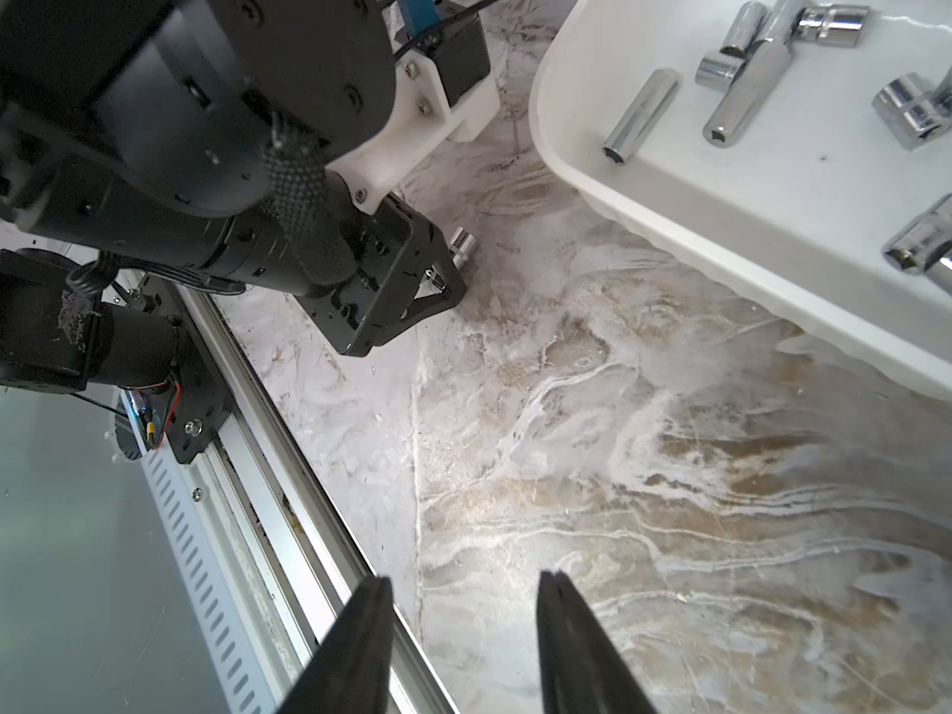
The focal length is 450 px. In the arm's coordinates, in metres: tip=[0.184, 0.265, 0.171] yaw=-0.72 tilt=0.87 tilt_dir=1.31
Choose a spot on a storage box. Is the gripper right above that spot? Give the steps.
Storage box: at (558, 75)
Going straight down, the gripper lands at: (615, 533)
Error right in the picture ≈ 0.003 m
Error up in the picture ≈ 0.206 m
Picture right, in the arm's axes = (cos(yaw), sin(yaw)) = (cos(-0.72), sin(-0.72)) = (0.752, -0.659)
Picture up, in the arm's axes = (-sin(yaw), cos(yaw)) = (0.659, 0.752)
Move = error right × picture right + error up × picture up = 0.003 × (0.752, -0.659) + 0.206 × (0.659, 0.752) = (0.138, 0.153) m
Goal = tip + move = (0.184, 0.265) + (0.138, 0.153) = (0.322, 0.418) m
Length of the move = √(0.138² + 0.153²) = 0.206 m
Lined up (within 0.02 m)? 0.206 ≥ 0.02, so no
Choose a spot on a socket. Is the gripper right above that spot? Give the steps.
Socket: at (463, 244)
Going straight down, the gripper lands at: (615, 533)
Error right in the picture ≈ -0.079 m
Error up in the picture ≈ 0.162 m
Picture right, in the arm's axes = (cos(yaw), sin(yaw)) = (cos(-0.72), sin(-0.72)) = (0.752, -0.659)
Picture up, in the arm's axes = (-sin(yaw), cos(yaw)) = (0.659, 0.752)
Move = error right × picture right + error up × picture up = -0.079 × (0.752, -0.659) + 0.162 × (0.659, 0.752) = (0.047, 0.174) m
Goal = tip + move = (0.184, 0.265) + (0.047, 0.174) = (0.231, 0.439) m
Length of the move = √(0.047² + 0.174²) = 0.180 m
Lined up (within 0.02 m)? 0.180 ≥ 0.02, so no
